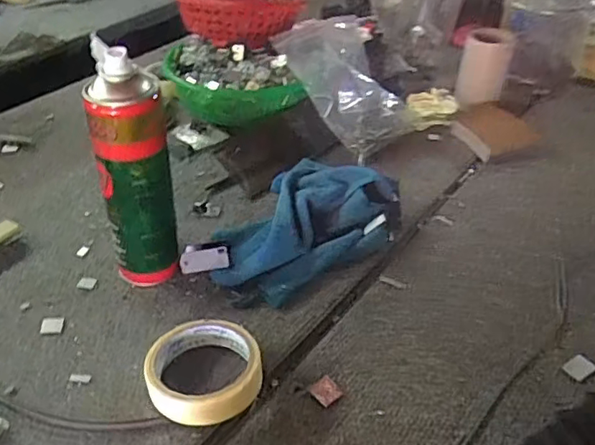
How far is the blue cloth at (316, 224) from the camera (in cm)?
60.0
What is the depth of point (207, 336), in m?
0.441
